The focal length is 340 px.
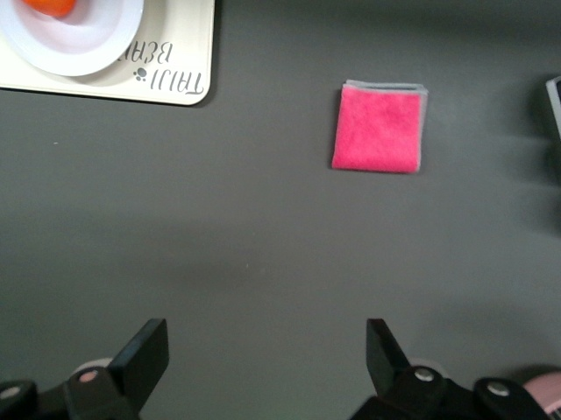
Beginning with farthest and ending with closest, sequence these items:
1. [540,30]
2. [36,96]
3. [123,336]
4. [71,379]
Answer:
[123,336]
[36,96]
[540,30]
[71,379]

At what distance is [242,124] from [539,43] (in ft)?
1.384

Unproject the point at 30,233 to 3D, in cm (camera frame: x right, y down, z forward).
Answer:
(-41.7, 3.6, 55.5)

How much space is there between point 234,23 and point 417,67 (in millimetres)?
266

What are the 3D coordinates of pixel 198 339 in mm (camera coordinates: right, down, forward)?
(-142, 216, 569)

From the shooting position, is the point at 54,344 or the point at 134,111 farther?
the point at 54,344

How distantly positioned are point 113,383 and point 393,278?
48.1 cm

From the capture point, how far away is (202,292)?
554 mm

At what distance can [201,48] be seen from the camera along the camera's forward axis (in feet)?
1.600

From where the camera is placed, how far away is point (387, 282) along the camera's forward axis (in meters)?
0.528

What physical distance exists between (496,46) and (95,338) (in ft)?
2.520

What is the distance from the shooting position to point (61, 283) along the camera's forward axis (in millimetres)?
564

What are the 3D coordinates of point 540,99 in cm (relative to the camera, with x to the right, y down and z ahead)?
(35.8, -15.6, 46.7)

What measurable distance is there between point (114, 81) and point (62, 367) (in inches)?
19.65

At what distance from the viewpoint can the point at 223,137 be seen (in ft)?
1.667

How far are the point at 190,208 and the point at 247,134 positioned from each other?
146 mm

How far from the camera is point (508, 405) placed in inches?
3.51

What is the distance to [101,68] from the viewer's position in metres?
0.481

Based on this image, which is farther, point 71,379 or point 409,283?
point 409,283

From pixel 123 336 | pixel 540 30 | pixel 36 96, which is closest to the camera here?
pixel 540 30

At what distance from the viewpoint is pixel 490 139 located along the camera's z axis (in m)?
0.481

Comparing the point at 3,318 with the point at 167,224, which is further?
the point at 3,318

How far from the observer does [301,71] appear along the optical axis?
1.588 feet
